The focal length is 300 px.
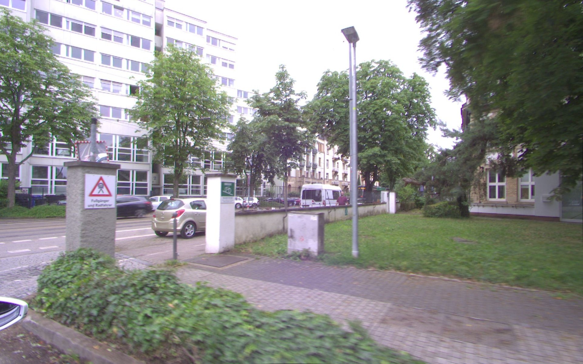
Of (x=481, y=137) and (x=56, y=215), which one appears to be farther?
(x=56, y=215)

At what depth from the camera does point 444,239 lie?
9.08 metres

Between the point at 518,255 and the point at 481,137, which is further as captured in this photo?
the point at 481,137

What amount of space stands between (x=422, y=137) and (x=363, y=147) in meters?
6.85

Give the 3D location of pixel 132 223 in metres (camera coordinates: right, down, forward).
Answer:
(-8.49, 1.82, 15.89)

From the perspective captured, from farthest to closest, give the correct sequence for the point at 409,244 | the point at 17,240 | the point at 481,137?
1. the point at 481,137
2. the point at 17,240
3. the point at 409,244

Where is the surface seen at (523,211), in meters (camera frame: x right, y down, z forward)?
(14.12, 1.40, 18.13)

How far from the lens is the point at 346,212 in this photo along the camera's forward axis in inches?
598

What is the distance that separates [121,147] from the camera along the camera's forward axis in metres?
33.9

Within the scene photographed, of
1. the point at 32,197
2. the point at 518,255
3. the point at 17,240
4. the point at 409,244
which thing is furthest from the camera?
the point at 32,197

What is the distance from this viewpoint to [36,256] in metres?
7.68

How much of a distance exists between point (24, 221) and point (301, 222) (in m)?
17.3

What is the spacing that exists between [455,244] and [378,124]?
69.4 feet

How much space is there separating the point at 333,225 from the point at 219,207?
6.12 m

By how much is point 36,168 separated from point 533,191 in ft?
146

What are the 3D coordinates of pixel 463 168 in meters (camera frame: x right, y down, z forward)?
(8.87, -0.95, 15.42)

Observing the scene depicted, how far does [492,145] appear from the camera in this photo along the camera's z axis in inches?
692

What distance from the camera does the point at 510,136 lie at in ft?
45.2

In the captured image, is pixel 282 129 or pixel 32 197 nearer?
pixel 282 129

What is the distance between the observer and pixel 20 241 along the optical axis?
31.6 feet

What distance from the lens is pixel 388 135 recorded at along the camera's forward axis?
30.6 meters

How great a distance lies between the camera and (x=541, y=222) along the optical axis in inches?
606

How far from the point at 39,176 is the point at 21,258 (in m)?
29.2
